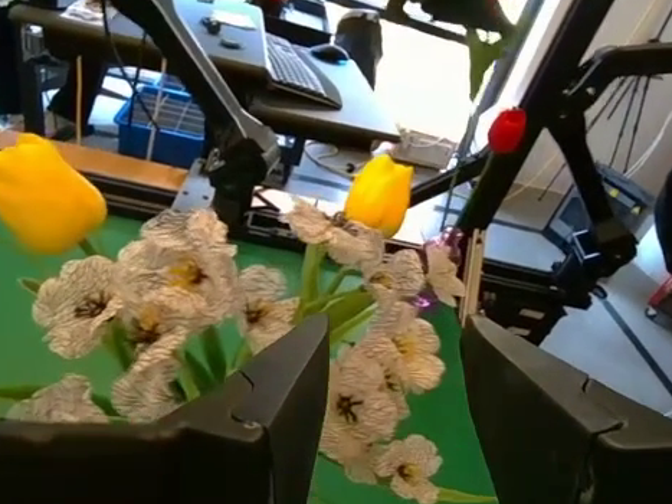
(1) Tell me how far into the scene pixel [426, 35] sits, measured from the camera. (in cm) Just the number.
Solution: 304.7
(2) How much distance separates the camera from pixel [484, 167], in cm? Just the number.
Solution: 64.8
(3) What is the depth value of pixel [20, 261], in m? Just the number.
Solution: 0.545
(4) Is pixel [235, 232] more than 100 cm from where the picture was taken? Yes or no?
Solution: no
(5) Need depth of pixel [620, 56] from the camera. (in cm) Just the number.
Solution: 56.1
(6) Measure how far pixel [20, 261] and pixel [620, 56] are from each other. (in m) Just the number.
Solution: 0.759
